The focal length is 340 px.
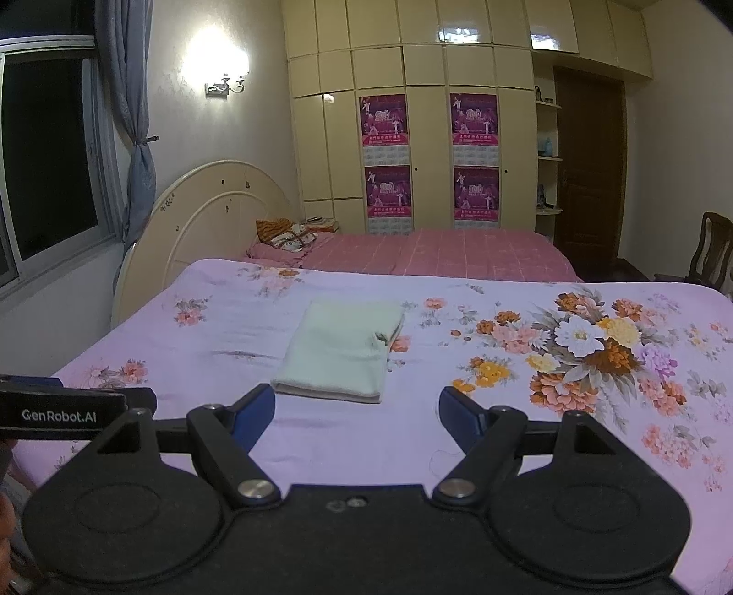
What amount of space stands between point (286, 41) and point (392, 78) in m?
1.030

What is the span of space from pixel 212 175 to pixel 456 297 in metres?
1.521

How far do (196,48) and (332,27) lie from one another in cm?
141.0

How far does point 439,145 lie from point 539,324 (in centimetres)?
231.9

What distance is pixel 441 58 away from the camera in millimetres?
2146

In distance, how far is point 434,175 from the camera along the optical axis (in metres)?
2.618

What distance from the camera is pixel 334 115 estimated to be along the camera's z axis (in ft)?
8.274

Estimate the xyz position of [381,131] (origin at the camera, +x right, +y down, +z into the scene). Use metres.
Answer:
(0.161, -1.490, 2.529)

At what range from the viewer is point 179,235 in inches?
56.68

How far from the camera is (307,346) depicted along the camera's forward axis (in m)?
0.630

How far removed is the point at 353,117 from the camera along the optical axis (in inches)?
98.81

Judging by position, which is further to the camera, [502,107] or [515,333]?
[502,107]

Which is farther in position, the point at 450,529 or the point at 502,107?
the point at 502,107

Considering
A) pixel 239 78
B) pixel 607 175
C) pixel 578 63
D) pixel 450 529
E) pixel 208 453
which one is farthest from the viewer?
pixel 607 175

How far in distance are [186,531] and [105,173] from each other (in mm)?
1519

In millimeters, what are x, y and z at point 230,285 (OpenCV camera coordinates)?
(-362, -75, 888)

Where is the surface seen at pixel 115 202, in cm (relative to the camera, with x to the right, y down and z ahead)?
(-101.6, -45.7, 108.6)

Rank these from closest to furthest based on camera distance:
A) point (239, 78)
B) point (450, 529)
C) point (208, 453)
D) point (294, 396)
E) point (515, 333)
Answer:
point (450, 529) → point (208, 453) → point (294, 396) → point (515, 333) → point (239, 78)

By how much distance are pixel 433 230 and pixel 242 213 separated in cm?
127.7

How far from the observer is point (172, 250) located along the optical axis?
1.399m

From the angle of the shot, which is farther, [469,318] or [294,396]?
[469,318]

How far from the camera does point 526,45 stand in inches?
76.47

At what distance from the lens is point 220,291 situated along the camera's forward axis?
0.861m
